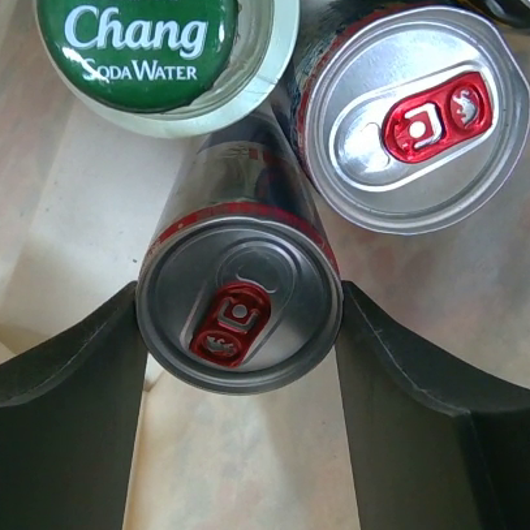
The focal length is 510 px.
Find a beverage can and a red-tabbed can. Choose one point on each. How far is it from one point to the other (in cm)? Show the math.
Beverage can: pixel (408, 112), depth ≈ 11.2 cm
Red-tabbed can: pixel (240, 294), depth ≈ 12.2 cm
Offset in the image plane ≈ 5.6 cm
Depth offset = 12.2 - 11.2 = 1.0 cm
Total distance = √(offset in the image plane² + depth offset²) = √(5.6² + 1.0²) = 5.7 cm
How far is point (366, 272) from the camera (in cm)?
18.7
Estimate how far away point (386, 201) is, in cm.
12.2
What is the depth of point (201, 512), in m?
0.195
